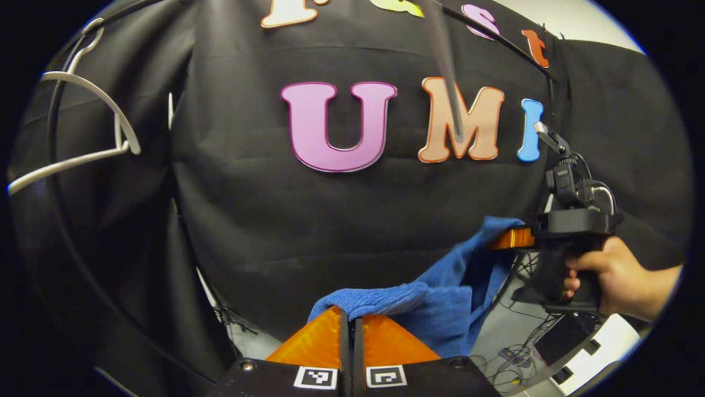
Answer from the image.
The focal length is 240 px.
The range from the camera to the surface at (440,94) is five hundred eighty-five millimetres.
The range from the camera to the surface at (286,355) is seventy-five millimetres.
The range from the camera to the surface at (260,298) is six hundred sixty-one millimetres.
